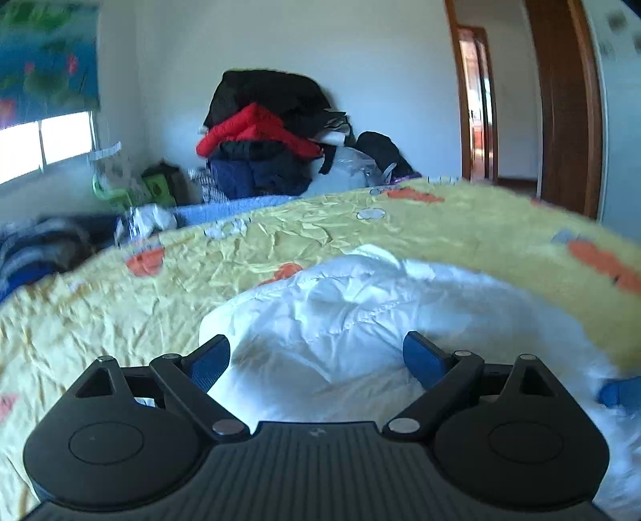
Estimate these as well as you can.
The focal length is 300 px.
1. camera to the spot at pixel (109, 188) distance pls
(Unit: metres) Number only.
1.60
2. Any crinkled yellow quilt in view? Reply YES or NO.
YES
